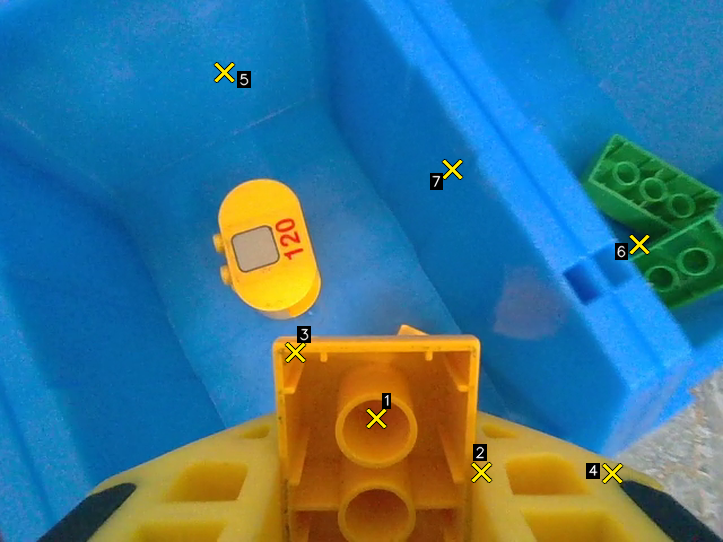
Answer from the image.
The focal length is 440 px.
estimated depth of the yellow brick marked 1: 8.3 cm
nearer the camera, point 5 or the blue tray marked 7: the blue tray marked 7
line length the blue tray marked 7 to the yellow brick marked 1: 9.8 cm
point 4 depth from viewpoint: 6.4 cm
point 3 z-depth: 7.7 cm
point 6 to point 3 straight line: 23.2 cm
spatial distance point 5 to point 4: 21.0 cm
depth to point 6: 24.0 cm
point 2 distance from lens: 6.7 cm
